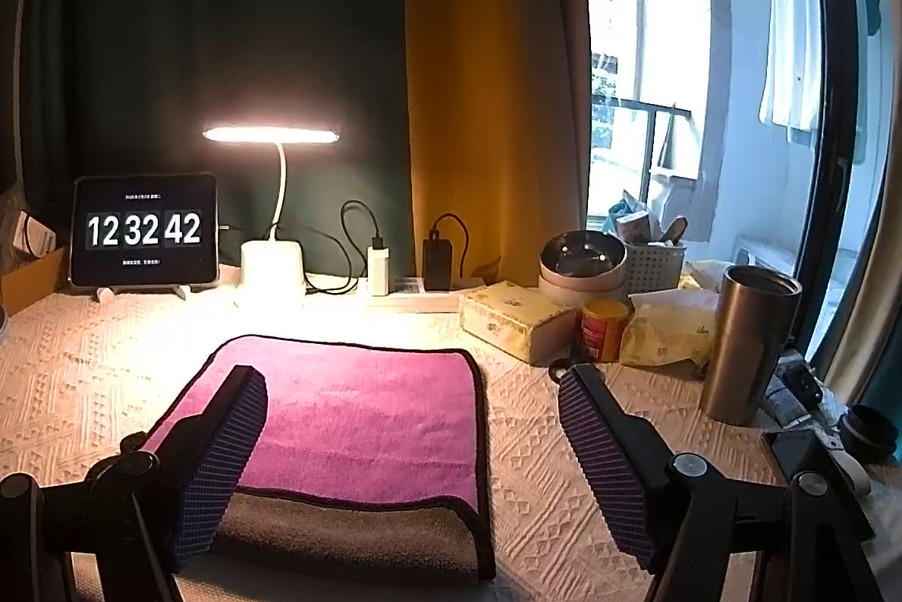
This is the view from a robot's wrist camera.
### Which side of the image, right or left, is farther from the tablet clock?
Right.

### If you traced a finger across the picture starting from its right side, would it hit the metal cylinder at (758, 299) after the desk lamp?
No.

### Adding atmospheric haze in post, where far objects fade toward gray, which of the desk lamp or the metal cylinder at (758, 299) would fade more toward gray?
The desk lamp.

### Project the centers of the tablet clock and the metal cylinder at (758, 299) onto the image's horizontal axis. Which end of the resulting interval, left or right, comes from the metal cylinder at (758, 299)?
Right.

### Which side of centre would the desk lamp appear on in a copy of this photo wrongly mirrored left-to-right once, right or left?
Right.

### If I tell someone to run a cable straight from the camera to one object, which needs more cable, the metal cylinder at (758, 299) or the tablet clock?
The tablet clock.

